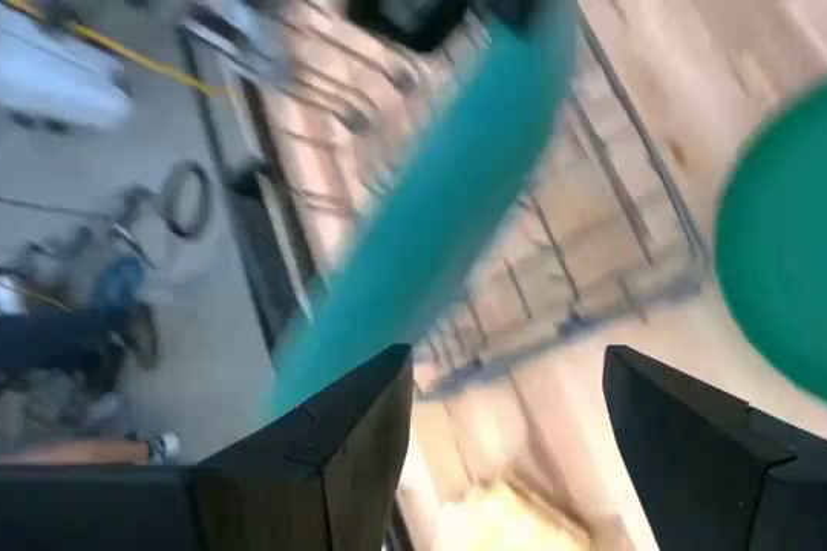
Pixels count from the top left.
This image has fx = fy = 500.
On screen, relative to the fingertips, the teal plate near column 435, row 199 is higher.
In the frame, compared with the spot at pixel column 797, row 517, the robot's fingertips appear higher.
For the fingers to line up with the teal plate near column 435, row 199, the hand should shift 21 mm left.
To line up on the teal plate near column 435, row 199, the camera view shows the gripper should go up.
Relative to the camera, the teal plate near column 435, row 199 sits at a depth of 150 mm.
